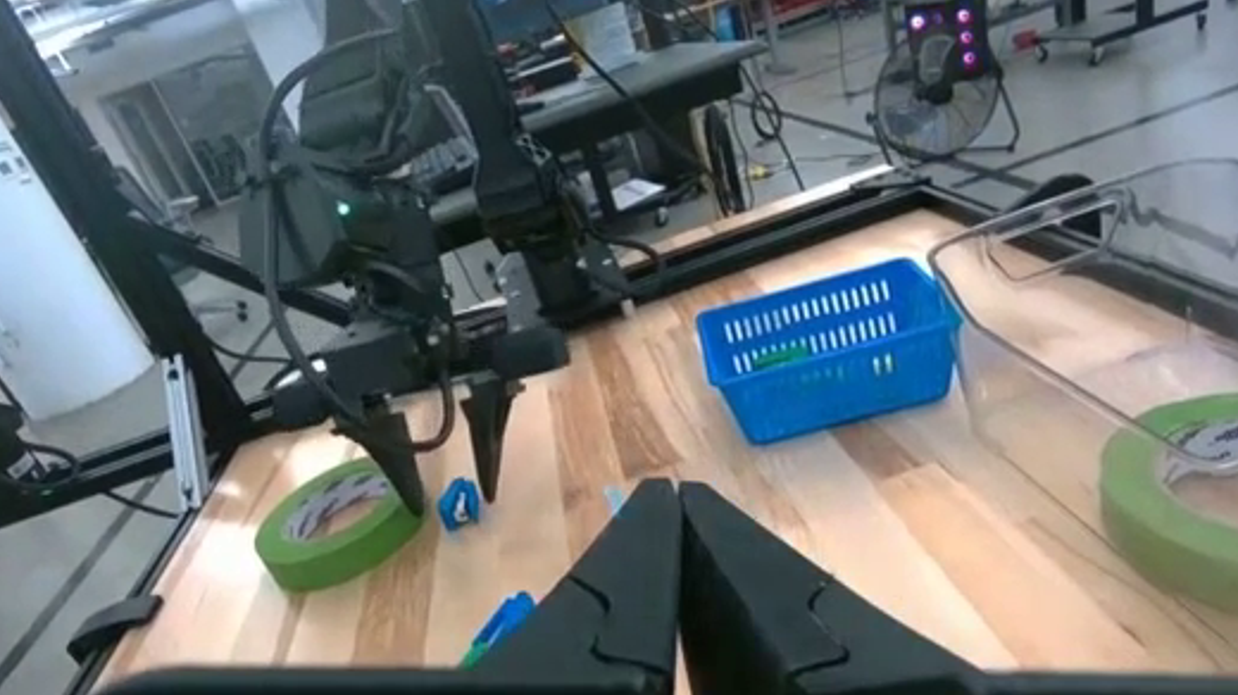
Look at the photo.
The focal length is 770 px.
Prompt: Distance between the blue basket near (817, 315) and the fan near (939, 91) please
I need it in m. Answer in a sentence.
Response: Taking depth into account, the blue basket near (817, 315) and the fan near (939, 91) are 3.40m apart.

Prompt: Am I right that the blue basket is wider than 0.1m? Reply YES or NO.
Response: YES

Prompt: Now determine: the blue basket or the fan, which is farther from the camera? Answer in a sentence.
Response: Between the blue basket and the fan, the more distant from the lens is the fan.

